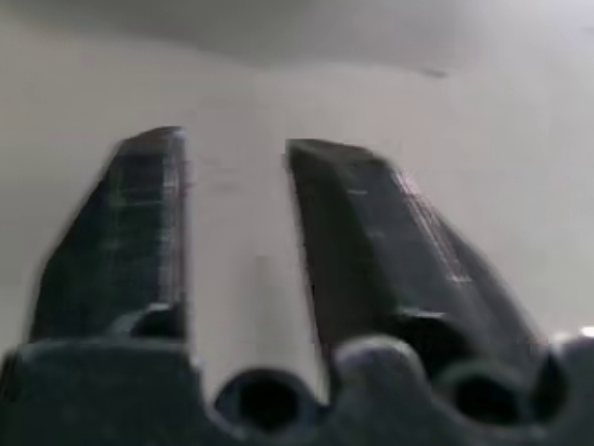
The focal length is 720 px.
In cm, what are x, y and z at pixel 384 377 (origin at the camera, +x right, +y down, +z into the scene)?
(0.7, 1.3, 6.4)

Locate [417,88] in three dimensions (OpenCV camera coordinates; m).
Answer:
(0.031, -0.036, 0.194)

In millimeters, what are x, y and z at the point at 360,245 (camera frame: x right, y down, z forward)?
(6, 2, 78)

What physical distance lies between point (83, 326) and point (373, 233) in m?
0.031

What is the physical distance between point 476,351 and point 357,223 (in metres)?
0.018

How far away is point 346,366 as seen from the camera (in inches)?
2.58

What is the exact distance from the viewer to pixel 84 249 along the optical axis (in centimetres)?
7.2

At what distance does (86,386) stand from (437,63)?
0.157 m

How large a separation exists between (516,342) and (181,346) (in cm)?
3.1

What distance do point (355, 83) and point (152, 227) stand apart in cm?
11.3

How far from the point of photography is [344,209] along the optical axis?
0.272 feet

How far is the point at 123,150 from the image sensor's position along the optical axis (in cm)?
8.8

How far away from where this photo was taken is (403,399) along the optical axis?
0.062 metres

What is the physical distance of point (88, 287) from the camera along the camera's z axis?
0.068 m

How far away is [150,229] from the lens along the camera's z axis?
7.4cm

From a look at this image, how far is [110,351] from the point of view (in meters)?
0.060

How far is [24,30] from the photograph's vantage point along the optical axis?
0.133 metres
